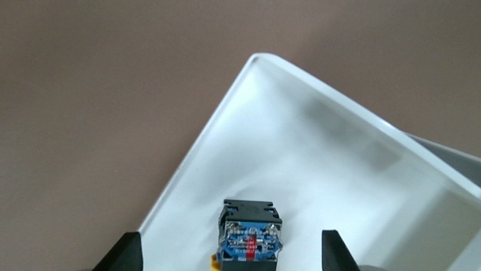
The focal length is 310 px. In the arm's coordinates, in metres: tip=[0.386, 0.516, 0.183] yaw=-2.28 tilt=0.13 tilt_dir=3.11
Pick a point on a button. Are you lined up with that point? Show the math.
Button: at (233, 270)
Where the gripper would land: (231, 227)
Offset right in the image ≈ 0.001 m
Offset up in the image ≈ -0.021 m
Image right, in the arm's axes = (cos(yaw), sin(yaw)) = (cos(-2.28), sin(-2.28)) = (-0.651, -0.759)
Image up, in the arm's axes = (-sin(yaw), cos(yaw)) = (0.759, -0.651)
Move = offset right × image right + offset up × image up = 0.001 × (-0.651, -0.759) + (-0.021) × (0.759, -0.651) = (-0.017, 0.013) m
Target = tip + move = (0.386, 0.516) + (-0.017, 0.013) = (0.369, 0.529) m
Length of the move = √((-0.017)² + 0.013²) = 0.021 m
Lined up (within 0.02 m)? 0.021 ≥ 0.02, so no
